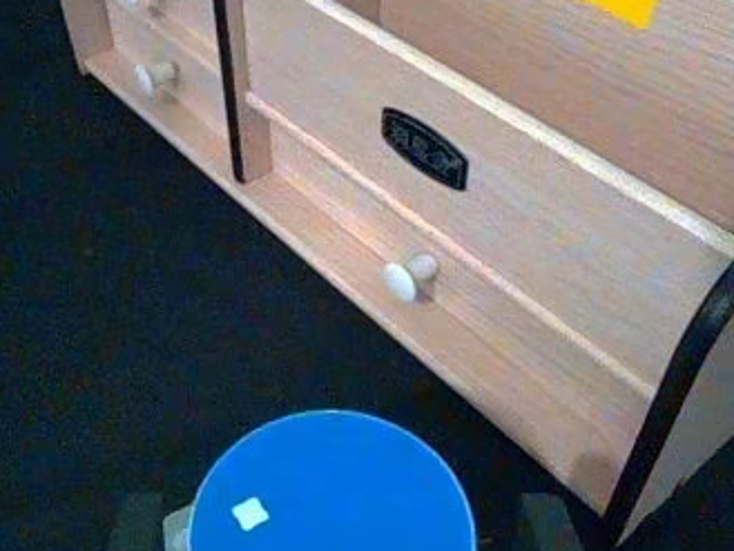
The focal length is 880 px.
Quick check: how far is the blue-lidded jar at pixel (326,532) from pixel (614,204) in centimetres? 8.6 cm
At what distance from the camera does the blue-lidded jar at pixel (326,532) appear in centimetres? 16.1 cm
depth check: pixel (21,242) beyond pixel (614,204)? yes
